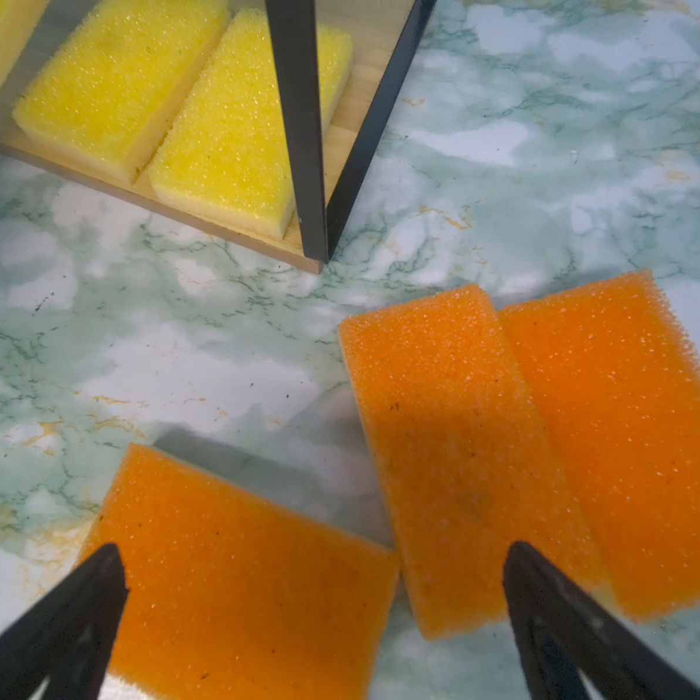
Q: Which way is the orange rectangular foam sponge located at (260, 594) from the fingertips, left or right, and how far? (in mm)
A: I'd say 18 millimetres left.
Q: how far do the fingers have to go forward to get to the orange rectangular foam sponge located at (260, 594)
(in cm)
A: About 2.7 centimetres along the axis.
